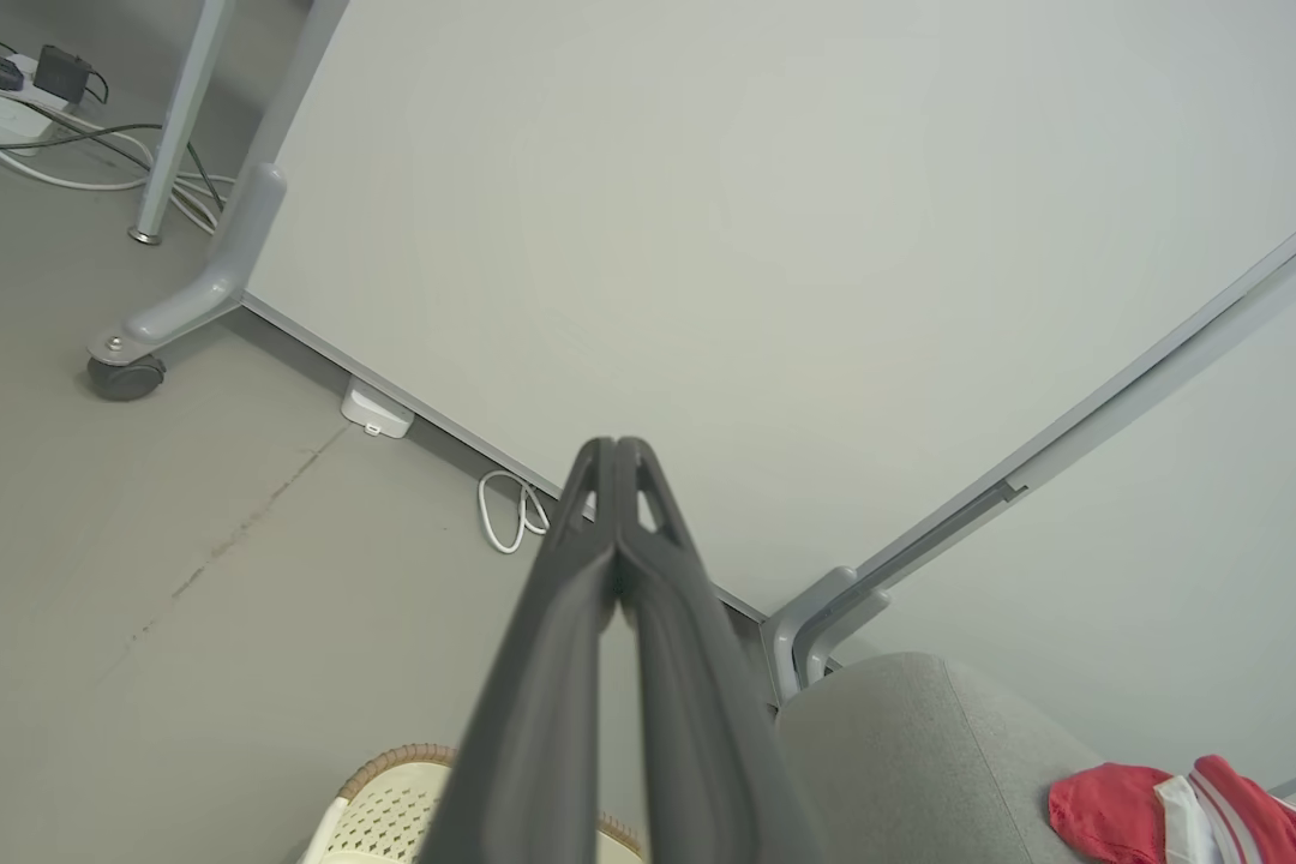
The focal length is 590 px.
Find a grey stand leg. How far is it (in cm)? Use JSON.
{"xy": [123, 367], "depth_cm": 59.6}
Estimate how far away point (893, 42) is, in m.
0.583
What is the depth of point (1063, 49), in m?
0.576
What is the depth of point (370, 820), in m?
0.436
